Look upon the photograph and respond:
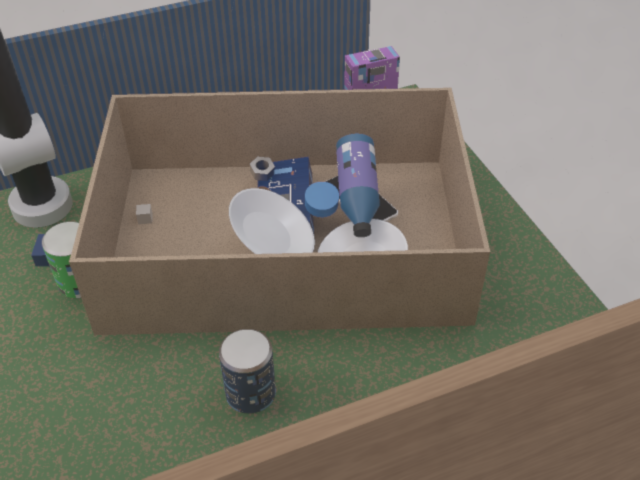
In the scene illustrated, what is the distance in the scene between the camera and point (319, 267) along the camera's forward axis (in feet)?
3.852

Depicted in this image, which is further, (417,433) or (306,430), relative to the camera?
(417,433)

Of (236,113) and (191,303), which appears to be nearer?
(191,303)

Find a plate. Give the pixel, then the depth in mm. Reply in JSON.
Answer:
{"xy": [270, 223], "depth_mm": 1342}

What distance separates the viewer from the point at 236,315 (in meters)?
1.248

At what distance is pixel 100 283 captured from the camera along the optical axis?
118.7 centimetres

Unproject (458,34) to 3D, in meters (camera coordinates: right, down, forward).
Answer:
(0.561, -0.833, 3.287)

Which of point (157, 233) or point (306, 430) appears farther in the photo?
point (157, 233)

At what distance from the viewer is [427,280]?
3.939 ft

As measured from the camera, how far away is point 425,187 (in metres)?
1.503

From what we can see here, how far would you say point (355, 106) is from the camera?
1.453 metres

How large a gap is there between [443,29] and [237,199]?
2.248 m

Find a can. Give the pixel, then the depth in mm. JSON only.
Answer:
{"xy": [248, 370], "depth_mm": 1096}

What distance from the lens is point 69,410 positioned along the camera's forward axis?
3.870 ft

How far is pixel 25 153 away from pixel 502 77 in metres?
2.150

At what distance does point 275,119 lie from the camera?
1469 mm

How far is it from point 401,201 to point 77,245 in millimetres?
589

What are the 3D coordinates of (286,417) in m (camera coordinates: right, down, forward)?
(-0.048, 0.256, 1.168)

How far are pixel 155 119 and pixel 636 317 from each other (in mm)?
1011
